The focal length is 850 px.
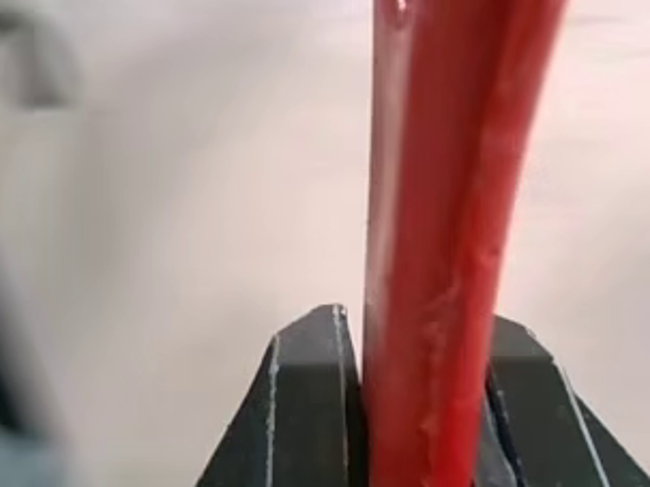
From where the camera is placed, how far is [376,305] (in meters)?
0.059

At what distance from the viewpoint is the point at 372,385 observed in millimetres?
62

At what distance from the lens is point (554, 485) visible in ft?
0.210

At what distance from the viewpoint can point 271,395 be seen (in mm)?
72

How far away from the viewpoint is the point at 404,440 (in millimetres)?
60

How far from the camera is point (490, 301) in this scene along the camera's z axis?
0.185 feet

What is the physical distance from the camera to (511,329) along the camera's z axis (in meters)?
0.081
